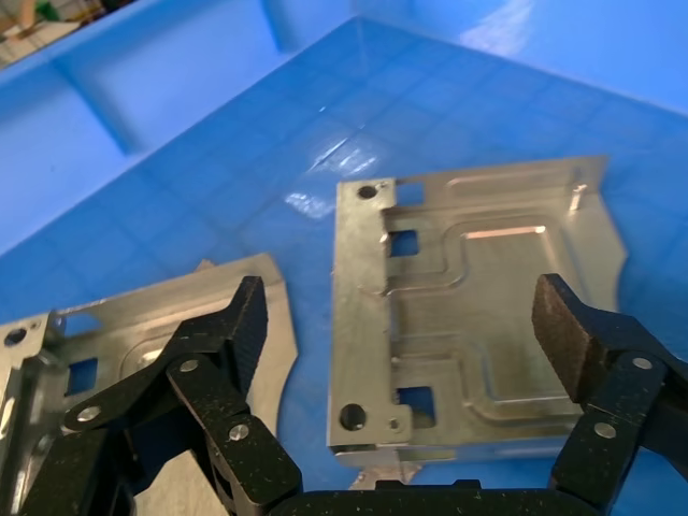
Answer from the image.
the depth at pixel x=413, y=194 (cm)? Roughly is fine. About 29 centimetres.
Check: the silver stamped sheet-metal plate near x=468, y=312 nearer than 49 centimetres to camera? Yes.
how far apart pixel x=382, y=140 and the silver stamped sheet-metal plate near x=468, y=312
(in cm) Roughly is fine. About 16 centimetres.
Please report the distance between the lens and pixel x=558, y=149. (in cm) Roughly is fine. About 31 centimetres.
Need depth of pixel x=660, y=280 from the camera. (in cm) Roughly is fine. About 24 centimetres.
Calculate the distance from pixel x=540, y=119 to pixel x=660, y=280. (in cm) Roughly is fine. About 15 centimetres.
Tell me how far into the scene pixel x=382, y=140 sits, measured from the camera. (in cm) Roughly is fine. About 35 centimetres.
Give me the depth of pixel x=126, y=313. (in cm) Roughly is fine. About 27 centimetres.
